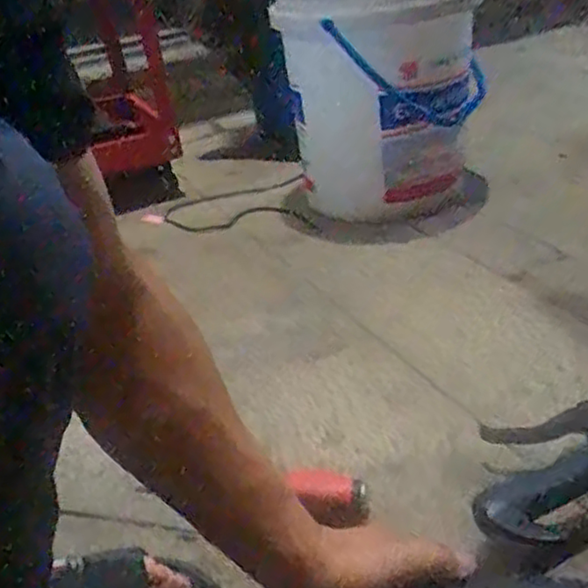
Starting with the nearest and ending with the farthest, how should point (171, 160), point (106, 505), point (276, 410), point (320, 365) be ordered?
point (106, 505)
point (276, 410)
point (320, 365)
point (171, 160)

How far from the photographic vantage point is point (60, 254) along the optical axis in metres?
0.410

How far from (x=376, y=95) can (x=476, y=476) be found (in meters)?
0.521

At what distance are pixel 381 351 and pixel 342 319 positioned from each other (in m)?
0.082

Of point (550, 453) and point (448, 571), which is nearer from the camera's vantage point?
point (448, 571)

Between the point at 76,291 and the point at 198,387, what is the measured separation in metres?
0.093

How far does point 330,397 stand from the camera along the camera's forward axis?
72.5cm

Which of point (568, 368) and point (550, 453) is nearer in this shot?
point (550, 453)

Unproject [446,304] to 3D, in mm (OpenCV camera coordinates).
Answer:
(186, 13, 857)

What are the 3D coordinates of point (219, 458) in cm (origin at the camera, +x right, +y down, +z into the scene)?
(-4.5, 9.9, 41.9)

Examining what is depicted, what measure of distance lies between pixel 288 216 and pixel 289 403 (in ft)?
1.433

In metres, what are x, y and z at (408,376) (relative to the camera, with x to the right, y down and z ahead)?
(0.121, 0.087, 0.741)

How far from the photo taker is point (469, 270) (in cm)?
86.3

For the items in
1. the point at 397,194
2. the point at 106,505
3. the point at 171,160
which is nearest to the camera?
the point at 106,505

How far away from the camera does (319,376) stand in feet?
2.478

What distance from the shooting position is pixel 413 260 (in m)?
0.906

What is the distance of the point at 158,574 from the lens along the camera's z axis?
51.2 cm

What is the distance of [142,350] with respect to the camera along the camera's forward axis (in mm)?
412

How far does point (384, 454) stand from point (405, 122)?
503 mm

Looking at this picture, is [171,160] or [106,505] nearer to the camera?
[106,505]

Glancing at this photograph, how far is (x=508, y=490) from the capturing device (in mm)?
545

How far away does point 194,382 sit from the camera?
41.4 centimetres

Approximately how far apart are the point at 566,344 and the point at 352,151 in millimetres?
407
